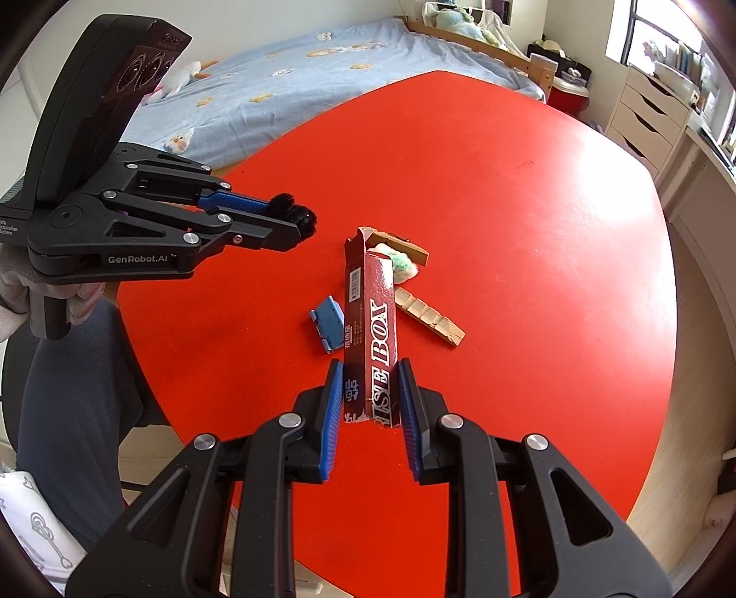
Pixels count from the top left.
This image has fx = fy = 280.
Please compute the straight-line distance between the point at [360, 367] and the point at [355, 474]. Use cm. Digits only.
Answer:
7.9
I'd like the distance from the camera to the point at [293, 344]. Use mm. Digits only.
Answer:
185
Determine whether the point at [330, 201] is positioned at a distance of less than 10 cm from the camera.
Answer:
No
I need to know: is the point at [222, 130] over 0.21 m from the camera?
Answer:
Yes
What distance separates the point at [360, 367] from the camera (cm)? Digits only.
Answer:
11.5
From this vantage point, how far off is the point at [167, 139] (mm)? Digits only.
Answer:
488
